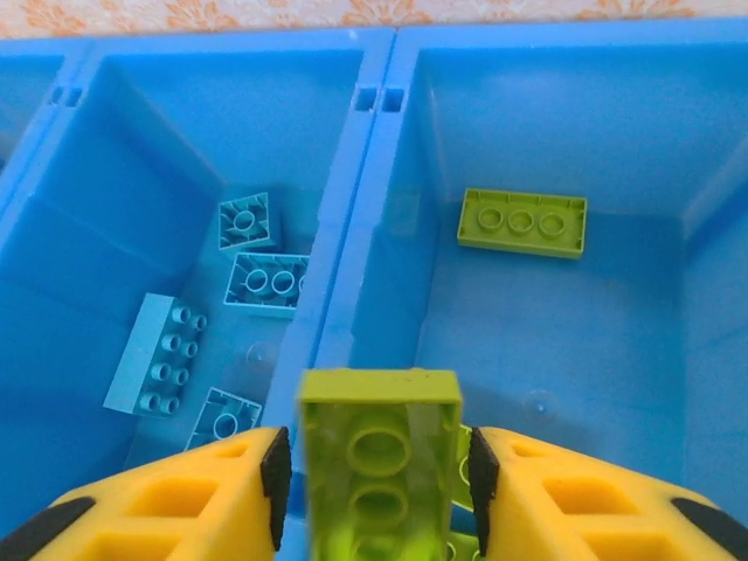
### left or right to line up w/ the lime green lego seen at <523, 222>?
From what I can see, right.

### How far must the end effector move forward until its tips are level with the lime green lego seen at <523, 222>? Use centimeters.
16 cm from the fingertips.

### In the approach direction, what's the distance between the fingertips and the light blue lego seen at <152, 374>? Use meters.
Estimated 0.12 m.

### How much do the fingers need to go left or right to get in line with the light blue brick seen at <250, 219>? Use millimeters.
77 mm to the left.

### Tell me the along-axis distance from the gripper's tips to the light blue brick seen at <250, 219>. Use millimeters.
192 mm or so.

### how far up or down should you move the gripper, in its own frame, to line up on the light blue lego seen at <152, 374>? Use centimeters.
The gripper should go 8 cm down.

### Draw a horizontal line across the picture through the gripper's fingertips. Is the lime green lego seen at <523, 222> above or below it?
The lime green lego seen at <523, 222> appears above the gripper's fingertips in the picture.

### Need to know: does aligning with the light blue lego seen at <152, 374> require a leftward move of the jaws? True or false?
True

